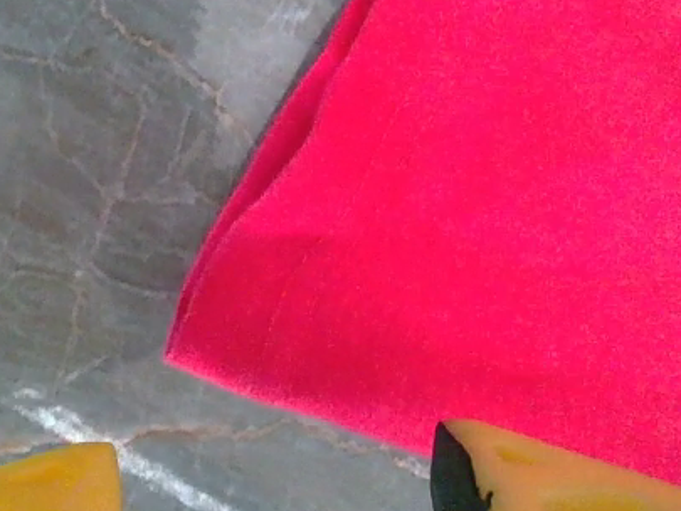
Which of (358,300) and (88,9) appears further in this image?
(358,300)

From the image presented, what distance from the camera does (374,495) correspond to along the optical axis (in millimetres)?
145

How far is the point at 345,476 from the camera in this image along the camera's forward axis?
141mm

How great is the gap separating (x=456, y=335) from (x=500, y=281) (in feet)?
0.046

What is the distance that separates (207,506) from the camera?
132mm

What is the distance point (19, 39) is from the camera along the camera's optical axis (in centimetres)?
9.6

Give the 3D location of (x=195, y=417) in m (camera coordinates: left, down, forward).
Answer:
(0.027, 0.031, 0.125)

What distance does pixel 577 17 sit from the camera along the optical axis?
0.415ft

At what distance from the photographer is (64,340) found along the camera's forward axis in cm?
11.2

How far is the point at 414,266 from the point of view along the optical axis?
0.427ft

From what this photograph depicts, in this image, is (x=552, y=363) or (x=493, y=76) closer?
(x=493, y=76)

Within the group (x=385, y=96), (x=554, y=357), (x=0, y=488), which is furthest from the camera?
(x=554, y=357)

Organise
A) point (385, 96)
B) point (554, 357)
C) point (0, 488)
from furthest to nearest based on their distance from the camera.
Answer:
point (554, 357) → point (385, 96) → point (0, 488)

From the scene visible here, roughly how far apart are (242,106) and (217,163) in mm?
11

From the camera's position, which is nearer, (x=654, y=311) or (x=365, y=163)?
(x=365, y=163)

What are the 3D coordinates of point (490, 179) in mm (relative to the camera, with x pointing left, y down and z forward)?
(-28, -15, 130)

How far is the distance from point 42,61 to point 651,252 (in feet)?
0.416

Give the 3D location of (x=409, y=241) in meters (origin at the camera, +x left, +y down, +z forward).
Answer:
(-0.013, -0.003, 0.128)

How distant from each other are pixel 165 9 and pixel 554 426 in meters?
0.118

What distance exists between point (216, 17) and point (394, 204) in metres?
0.047

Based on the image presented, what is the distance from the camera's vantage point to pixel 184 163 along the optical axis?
110 millimetres

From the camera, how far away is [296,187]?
0.118 meters

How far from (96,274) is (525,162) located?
8.3cm
